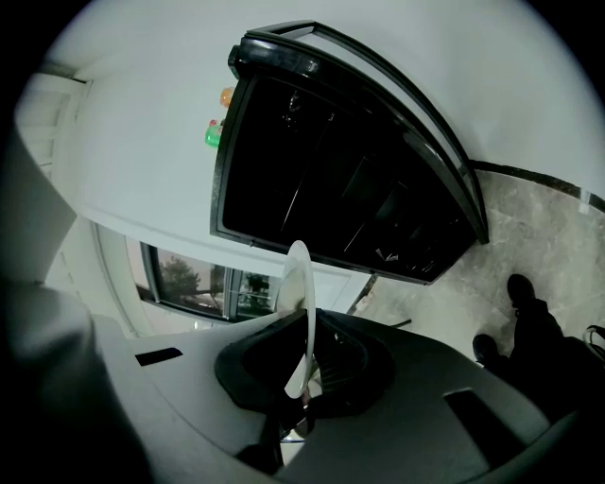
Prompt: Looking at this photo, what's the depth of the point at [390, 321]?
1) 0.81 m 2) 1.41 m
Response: 1

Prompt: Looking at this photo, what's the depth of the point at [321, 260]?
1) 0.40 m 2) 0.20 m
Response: 1

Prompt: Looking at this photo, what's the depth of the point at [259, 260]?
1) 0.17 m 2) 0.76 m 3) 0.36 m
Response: 2

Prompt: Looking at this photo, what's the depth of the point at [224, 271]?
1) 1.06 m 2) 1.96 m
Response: 1

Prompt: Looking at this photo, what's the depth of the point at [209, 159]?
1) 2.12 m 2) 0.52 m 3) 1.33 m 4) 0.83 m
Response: 2

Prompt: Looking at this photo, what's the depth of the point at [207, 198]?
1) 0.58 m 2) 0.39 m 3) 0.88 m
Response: 1

